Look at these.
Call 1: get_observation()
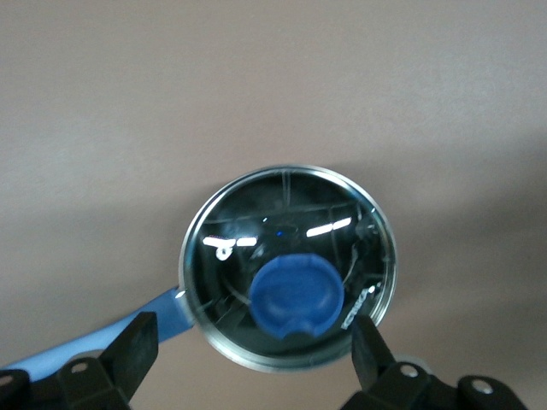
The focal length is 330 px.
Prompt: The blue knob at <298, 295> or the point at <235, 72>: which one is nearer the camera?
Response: the blue knob at <298, 295>

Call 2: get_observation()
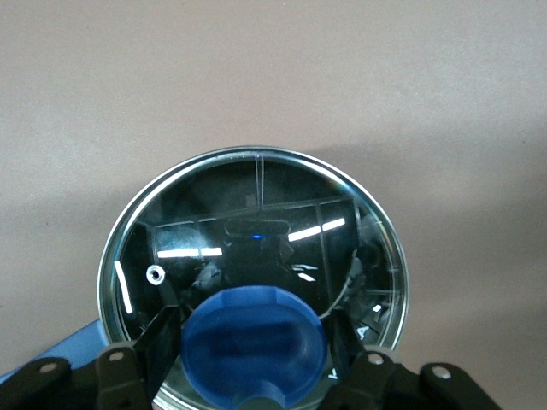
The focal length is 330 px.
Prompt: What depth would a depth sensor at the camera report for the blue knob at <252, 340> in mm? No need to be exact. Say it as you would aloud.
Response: one hundred forty-one millimetres

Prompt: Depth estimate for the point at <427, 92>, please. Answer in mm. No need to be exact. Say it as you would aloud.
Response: two hundred fifty millimetres

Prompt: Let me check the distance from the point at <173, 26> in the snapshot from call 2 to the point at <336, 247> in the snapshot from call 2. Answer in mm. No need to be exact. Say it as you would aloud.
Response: one hundred ninety-five millimetres

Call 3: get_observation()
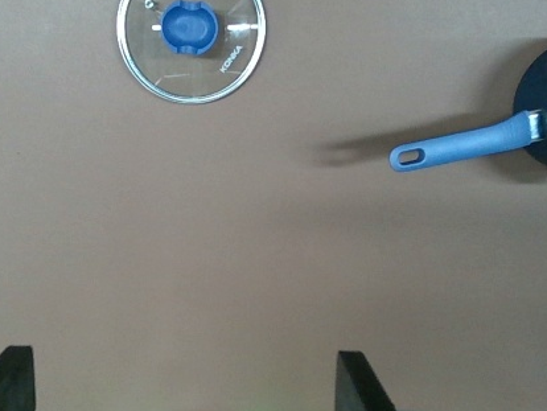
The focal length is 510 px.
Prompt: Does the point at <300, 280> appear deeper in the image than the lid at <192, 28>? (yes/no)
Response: yes

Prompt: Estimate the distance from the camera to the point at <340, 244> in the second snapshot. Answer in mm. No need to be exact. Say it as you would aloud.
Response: one hundred ninety-one millimetres

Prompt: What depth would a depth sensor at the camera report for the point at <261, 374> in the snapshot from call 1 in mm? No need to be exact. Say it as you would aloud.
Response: three hundred sixty-two millimetres

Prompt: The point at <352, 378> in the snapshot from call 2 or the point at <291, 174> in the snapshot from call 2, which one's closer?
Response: the point at <352, 378> in the snapshot from call 2

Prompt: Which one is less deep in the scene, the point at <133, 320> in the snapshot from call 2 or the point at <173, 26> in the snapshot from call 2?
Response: the point at <133, 320> in the snapshot from call 2

